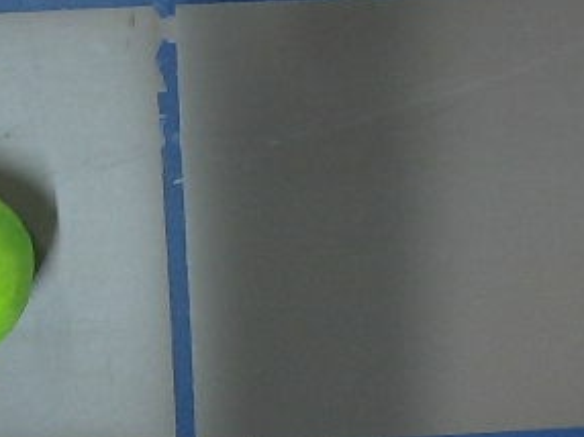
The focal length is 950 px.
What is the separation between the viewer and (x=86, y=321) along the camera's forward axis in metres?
0.48

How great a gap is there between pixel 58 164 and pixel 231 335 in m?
0.12

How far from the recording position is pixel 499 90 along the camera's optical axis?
46.2cm

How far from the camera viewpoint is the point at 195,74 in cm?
44.3

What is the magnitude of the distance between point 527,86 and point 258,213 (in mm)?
142

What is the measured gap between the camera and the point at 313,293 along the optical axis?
1.587ft

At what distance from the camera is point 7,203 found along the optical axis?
1.485ft

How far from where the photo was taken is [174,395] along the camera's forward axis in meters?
0.49

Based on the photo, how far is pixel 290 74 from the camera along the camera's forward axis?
1.472 feet

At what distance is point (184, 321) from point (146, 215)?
59 mm

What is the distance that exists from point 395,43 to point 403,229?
0.09 meters

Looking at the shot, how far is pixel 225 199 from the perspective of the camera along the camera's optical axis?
1.522 ft

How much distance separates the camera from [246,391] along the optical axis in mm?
496

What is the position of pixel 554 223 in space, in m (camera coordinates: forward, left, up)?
(0.486, -0.128, -0.002)

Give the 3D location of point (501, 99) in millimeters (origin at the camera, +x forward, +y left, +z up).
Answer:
(464, -99, 58)

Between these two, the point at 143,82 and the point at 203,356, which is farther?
the point at 203,356

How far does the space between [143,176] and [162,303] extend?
0.218ft

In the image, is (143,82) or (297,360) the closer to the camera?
(143,82)

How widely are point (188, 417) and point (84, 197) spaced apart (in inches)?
5.06

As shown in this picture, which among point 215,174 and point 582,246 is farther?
point 582,246

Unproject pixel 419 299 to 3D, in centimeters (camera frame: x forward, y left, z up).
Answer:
(49.1, -6.3, -4.0)
